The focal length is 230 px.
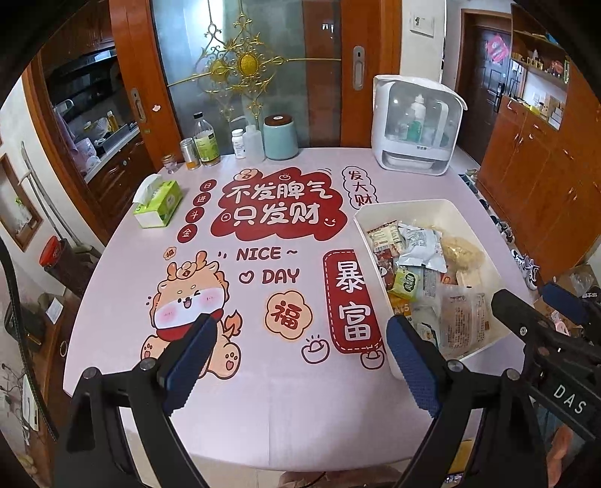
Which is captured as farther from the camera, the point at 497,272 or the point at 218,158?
the point at 218,158

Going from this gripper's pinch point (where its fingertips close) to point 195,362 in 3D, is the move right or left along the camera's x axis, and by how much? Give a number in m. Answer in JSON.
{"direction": "left", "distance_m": 0.044}

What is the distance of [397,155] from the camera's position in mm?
598

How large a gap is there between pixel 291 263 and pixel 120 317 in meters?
0.401

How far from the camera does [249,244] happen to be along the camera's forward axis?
488mm

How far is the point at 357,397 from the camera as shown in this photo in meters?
0.290

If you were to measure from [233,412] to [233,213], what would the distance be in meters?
0.445

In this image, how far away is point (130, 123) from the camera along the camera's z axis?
1.295m

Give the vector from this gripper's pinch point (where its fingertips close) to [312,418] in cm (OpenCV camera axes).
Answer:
(2.0, 20.4, 14.4)

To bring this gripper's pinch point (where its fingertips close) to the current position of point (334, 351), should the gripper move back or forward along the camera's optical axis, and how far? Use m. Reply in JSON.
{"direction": "forward", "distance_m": 0.209}

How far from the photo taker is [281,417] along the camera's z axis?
0.277 m

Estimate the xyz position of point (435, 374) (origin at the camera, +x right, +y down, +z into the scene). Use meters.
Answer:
(0.049, 0.043, 0.064)

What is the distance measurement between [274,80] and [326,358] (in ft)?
2.564

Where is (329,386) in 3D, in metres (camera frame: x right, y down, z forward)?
(0.046, 0.197, 0.305)

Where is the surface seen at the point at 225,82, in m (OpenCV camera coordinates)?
(-0.243, -0.572, 0.586)

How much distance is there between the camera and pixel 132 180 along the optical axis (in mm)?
1362

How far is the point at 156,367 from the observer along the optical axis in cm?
6.8

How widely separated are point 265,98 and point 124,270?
67.9cm

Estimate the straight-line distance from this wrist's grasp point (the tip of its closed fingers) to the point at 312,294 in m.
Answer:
0.279

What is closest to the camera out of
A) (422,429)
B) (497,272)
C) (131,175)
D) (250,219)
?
(422,429)

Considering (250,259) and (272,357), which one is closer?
(272,357)

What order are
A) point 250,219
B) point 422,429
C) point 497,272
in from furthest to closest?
point 250,219
point 497,272
point 422,429

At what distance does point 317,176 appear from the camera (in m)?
0.636

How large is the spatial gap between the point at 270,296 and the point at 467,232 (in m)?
0.412

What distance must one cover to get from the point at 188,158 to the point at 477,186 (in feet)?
8.062

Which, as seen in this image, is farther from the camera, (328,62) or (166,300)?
(328,62)

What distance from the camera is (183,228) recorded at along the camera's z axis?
0.537 metres
